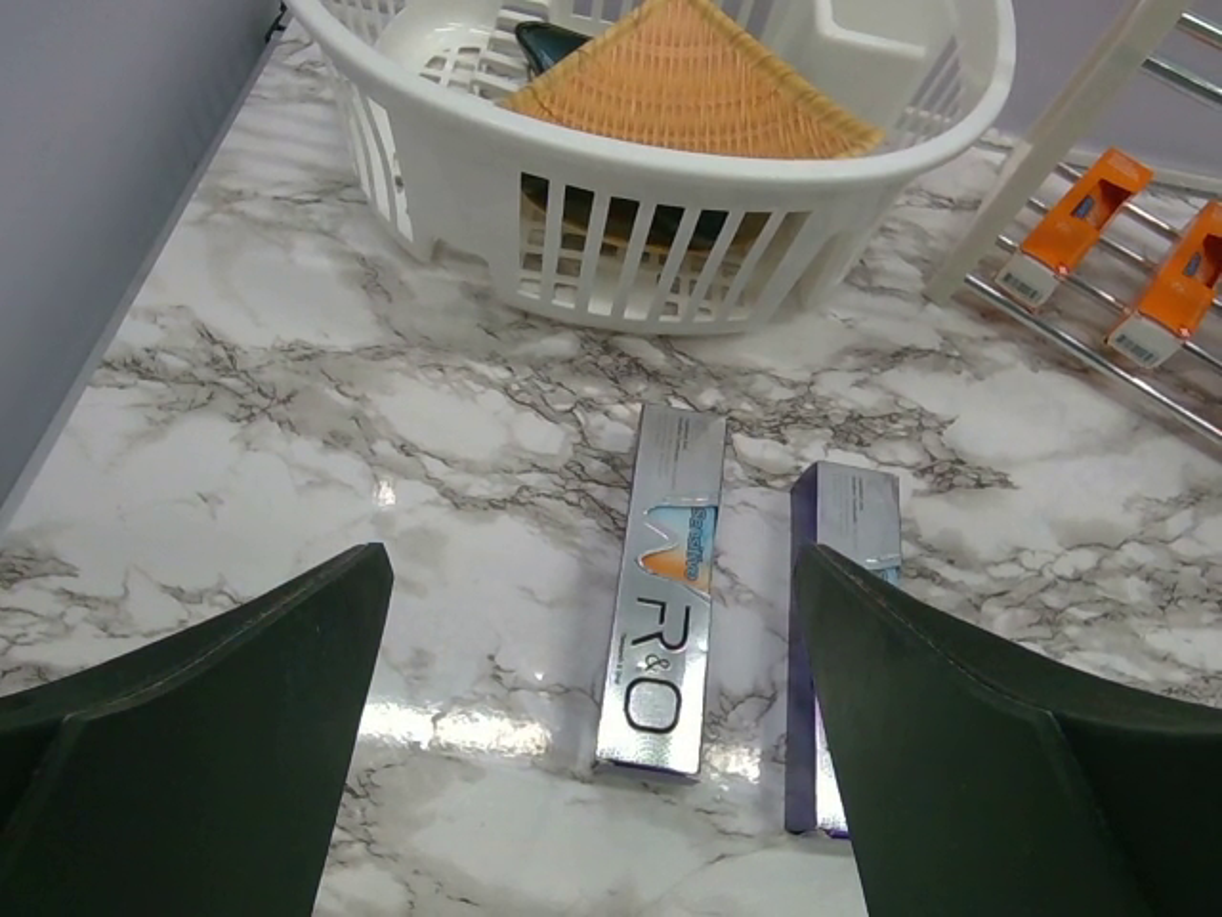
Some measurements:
the silver toothpaste carton located at (652, 725) length estimate: 18.2 centimeters
greater camera distance (the orange carton located at (1058, 243), the silver toothpaste carton located at (652, 725)): The orange carton
the silver toothpaste carton located at (652, 725) physical width: 4.4 centimeters
the silver toothpaste carton located at (652, 725) → the orange carton located at (1058, 243) length: 40.8 centimeters
